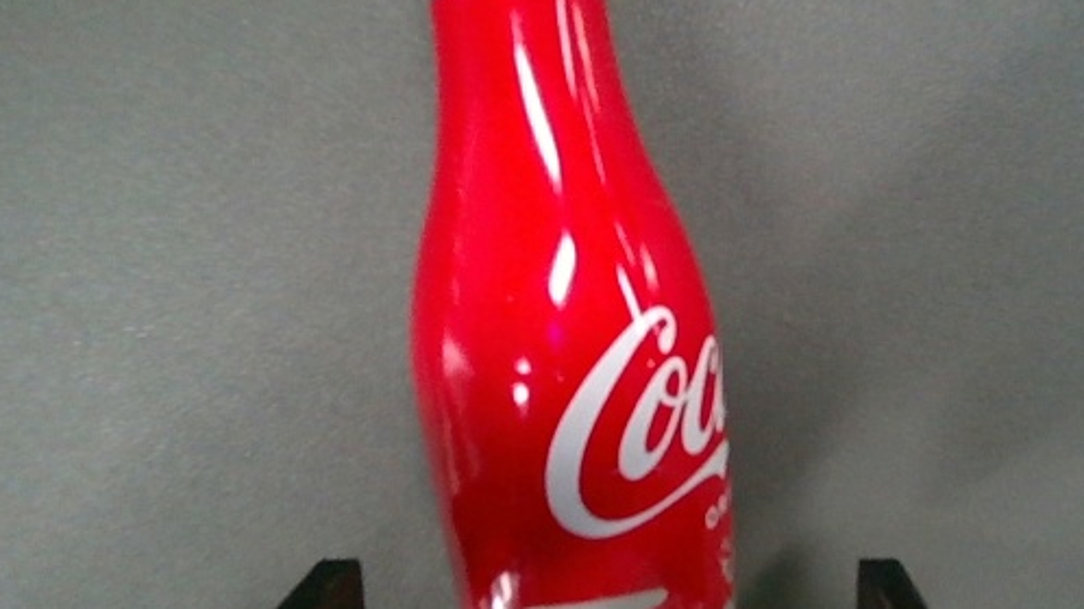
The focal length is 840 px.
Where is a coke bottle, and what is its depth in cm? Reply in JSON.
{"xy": [564, 336], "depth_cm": 11.4}
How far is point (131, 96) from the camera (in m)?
0.155
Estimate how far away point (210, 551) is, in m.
0.172
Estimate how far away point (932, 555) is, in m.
0.184
